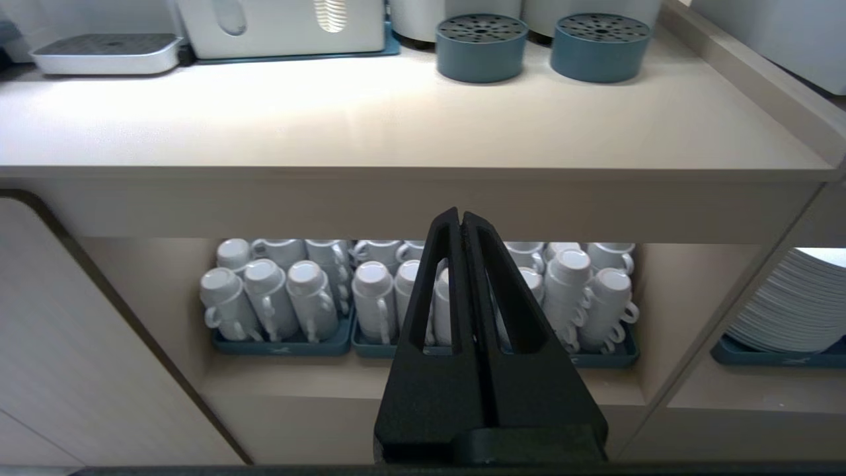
In reality, the cup at (262, 273) is 6.6 cm wide.
